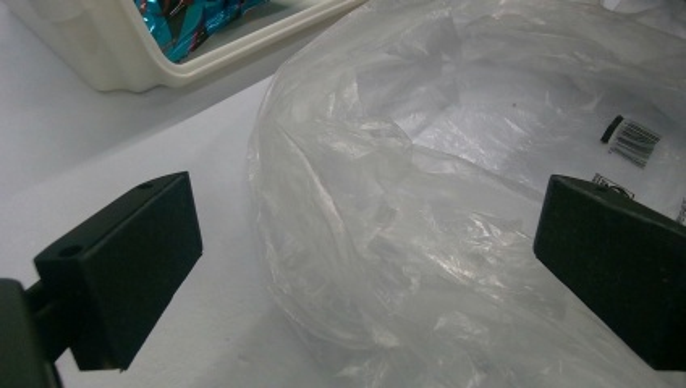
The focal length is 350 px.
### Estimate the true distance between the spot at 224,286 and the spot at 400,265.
Approx. 74 mm

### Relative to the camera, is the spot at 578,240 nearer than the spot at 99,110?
Yep

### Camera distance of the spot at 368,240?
Approx. 153 mm

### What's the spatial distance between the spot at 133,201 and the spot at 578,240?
Approx. 98 mm

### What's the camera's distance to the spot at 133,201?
Approx. 75 mm

